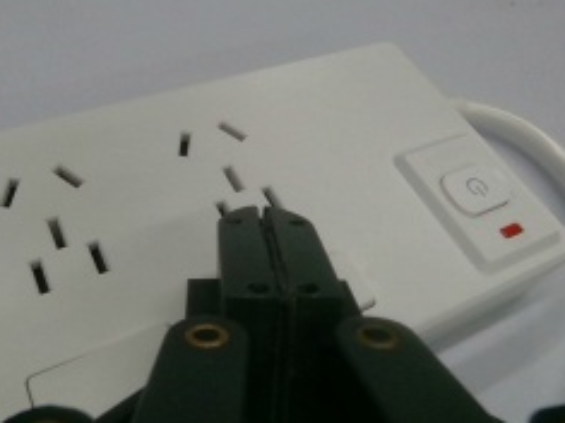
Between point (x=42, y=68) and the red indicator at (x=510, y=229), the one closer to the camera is the red indicator at (x=510, y=229).
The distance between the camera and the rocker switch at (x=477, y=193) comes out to 143 millimeters.
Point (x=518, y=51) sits 237 millimeters from the camera.
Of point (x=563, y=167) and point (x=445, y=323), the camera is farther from point (x=563, y=167).
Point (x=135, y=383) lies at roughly 95 millimeters from the camera.
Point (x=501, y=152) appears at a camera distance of 197 millimeters.
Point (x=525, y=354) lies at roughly 152 millimeters from the camera.
